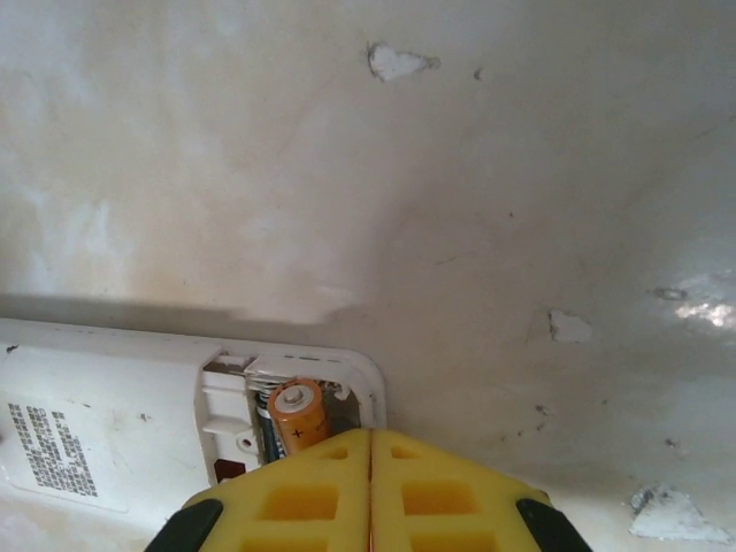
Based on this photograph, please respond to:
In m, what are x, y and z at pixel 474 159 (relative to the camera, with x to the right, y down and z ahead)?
(0.018, -0.020, 0.075)

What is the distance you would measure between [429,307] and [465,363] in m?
0.013

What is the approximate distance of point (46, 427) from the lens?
10.8 centimetres

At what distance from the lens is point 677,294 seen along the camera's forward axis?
7.2 cm

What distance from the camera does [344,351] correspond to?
0.096 meters

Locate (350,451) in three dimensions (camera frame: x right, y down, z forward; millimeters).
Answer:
(-3, 30, 80)

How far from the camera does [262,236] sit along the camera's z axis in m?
0.094

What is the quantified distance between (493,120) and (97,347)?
9.7 centimetres

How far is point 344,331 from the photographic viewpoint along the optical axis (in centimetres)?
9.5

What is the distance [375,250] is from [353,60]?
33 millimetres

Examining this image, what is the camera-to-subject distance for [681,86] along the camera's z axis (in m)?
0.063

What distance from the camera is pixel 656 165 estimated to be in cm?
6.7

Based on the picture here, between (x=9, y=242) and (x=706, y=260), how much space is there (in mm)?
158

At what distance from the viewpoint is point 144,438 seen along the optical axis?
0.099 metres

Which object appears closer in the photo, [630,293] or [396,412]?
[630,293]

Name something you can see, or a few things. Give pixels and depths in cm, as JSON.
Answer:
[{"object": "remote", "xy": [105, 403], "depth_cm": 9.9}, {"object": "battery", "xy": [297, 418], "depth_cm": 8.3}]
